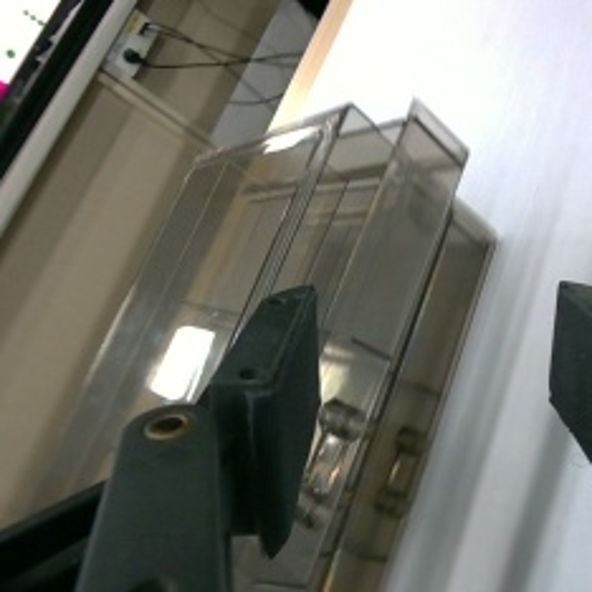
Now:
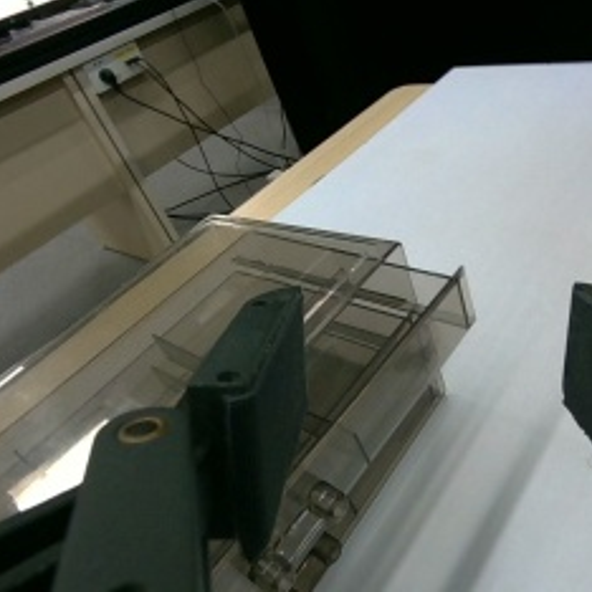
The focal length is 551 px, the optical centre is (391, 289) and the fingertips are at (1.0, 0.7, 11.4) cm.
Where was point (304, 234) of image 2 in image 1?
[271, 140]
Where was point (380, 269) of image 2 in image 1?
[338, 144]
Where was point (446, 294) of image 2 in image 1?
[406, 141]
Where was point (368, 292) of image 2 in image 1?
[349, 171]
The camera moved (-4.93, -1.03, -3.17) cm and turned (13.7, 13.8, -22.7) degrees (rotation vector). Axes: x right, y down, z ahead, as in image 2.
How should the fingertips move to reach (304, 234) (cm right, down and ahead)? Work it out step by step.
In image 1: (271, 140)
Lens distortion: small
With the camera's turn undone = (271, 140) rotated by (-13.7, -13.8, 22.7) degrees = (179, 205)
Parallax in x = 179 − 304 = -125 px
Pixels from centre = 179 − 391 = -212 px
Depth = (focal length × move right − pixels from centre × move ahead) ÷ parallax = (551 × (-4.93) − (-212) × (-3.17)) ÷ (-125) = (-2716.43 − 672.04) ÷ (-125) = -3388.47 ÷ (-125) = 27.1 cm
Right of the camera = (x − centre x) × depth ÷ focal length = (304 − 391) × 27.1 ÷ 551 = -4.3 cm
Down from the camera = (y − centre y) × depth ÷ focal length = (234 − 289) × 27.1 ÷ 551 = -2.7 cm
Offset = (right, down, depth) − fingertips = (-4.3, -2.7, 27.1) − (1.0, 0.7, 11.4) = (-5.3, -3.4, 15.7) cm
Would the fingertips close on that exact spot? no
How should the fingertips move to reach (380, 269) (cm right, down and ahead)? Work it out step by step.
In image 1: (338, 144)
Lens distortion: small
With the camera's turn undone = (338, 144) rotated by (-13.7, -13.8, 22.7) degrees = (242, 238)
Parallax in x = 242 − 380 = -138 px
Pixels from centre = 242 − 391 = -149 px
Depth = (focal length × move right − pixels from centre × move ahead) ÷ parallax = (551 × (-4.93) − (-149) × (-3.17)) ÷ (-138) = (-2716.43 − 472.33) ÷ (-138) = -3188.76 ÷ (-138) = 23.1 cm
Right of the camera = (x − centre x) × depth ÷ focal length = (380 − 391) × 23.1 ÷ 551 = -0.5 cm
Down from the camera = (y − centre y) × depth ÷ focal length = (269 − 289) × 23.1 ÷ 551 = -0.8 cm
Offset = (right, down, depth) − fingertips = (-0.5, -0.8, 23.1) − (1.0, 0.7, 11.4) = (-1.5, -1.5, 11.7) cm
Would the fingertips close on that exact spot? no
